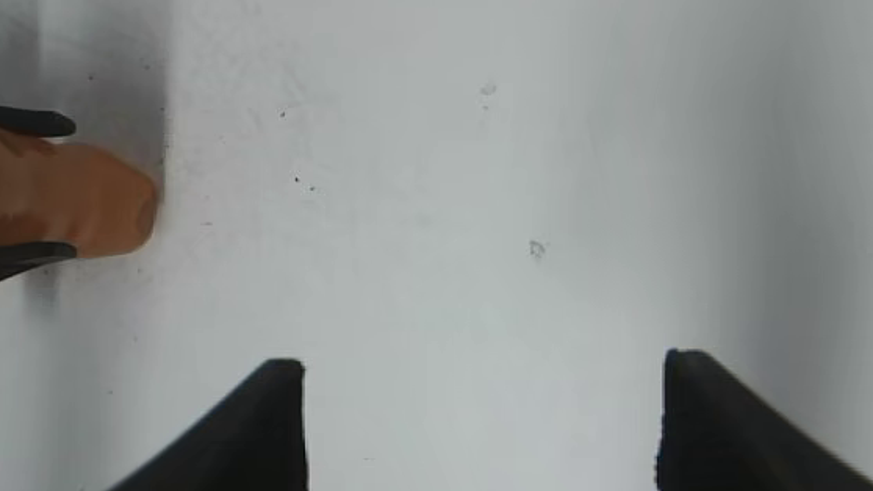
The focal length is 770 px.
1. Work out how far the gripper fingertips are from the bottle located at (66,199). Report lengths in centimeters. Round it. Spell it out.
thirty-one centimetres
